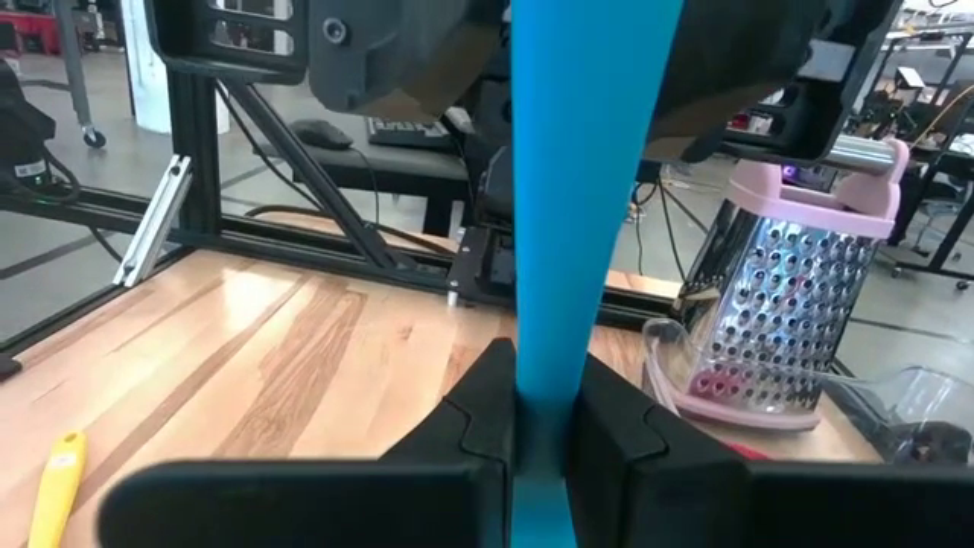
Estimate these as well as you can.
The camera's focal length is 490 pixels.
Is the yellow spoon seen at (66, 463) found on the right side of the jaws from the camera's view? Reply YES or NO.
NO

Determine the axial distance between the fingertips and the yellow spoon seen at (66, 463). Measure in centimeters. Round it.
14 cm in the pointing direction.

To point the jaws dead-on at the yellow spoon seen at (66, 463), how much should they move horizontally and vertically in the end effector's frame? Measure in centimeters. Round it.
The gripper should go 26 cm to the left and 15 cm down.

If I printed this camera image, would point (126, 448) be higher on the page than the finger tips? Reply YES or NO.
NO.

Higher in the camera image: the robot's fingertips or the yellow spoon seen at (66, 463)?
The robot's fingertips are higher in the camera image.

